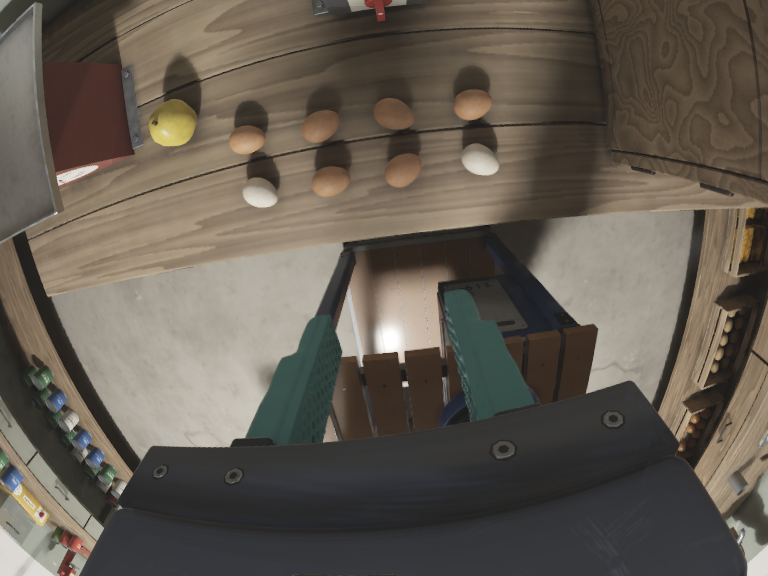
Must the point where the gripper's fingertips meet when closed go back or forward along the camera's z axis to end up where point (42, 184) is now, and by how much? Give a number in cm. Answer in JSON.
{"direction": "forward", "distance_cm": 12.7}

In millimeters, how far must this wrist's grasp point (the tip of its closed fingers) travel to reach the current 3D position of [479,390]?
69

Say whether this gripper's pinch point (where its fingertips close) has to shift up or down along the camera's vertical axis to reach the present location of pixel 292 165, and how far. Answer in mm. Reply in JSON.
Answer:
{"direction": "up", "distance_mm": 195}

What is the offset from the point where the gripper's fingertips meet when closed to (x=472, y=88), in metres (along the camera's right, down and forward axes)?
(0.122, -0.297, 0.292)

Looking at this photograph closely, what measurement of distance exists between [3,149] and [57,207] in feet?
0.531

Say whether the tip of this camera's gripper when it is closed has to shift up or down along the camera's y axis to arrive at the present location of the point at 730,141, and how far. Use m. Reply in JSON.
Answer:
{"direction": "up", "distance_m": 0.159}

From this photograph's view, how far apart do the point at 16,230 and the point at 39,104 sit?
7.20 inches

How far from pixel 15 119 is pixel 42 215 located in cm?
14.0

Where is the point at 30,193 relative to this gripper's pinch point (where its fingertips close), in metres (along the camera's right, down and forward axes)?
(-0.445, -0.133, 0.131)

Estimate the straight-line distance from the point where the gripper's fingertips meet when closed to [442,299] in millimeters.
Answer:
683

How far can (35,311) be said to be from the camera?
1.283m

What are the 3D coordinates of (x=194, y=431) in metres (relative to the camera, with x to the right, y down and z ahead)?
(-1.150, 0.871, 1.854)

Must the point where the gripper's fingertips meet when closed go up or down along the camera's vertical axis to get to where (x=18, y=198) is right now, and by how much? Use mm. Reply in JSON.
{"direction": "up", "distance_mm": 132}

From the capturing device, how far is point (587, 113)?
44.5cm

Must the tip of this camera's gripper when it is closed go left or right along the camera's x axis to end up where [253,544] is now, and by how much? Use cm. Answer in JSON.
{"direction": "left", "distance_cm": 2.3}

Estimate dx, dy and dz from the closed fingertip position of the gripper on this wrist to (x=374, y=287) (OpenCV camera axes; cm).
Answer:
(-3.6, -1.7, 111.6)

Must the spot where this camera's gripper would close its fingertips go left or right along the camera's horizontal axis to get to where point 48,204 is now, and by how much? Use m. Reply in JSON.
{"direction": "left", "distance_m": 0.406}

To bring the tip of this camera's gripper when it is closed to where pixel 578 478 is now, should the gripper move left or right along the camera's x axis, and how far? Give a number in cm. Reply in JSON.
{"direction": "right", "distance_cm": 2.7}

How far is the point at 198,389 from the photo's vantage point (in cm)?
170.9

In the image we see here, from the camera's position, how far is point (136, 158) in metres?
0.485
